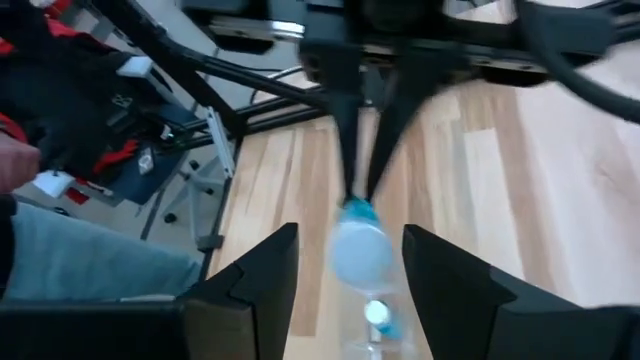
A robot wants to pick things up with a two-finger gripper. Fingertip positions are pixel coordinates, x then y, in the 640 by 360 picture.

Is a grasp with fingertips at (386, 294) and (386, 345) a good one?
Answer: Yes

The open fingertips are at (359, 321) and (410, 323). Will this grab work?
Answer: Yes

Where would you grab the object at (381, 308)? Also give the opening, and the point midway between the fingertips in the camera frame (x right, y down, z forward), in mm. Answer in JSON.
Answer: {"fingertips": [[365, 321], [404, 319]], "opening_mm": 44, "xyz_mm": [69, 151, 349]}

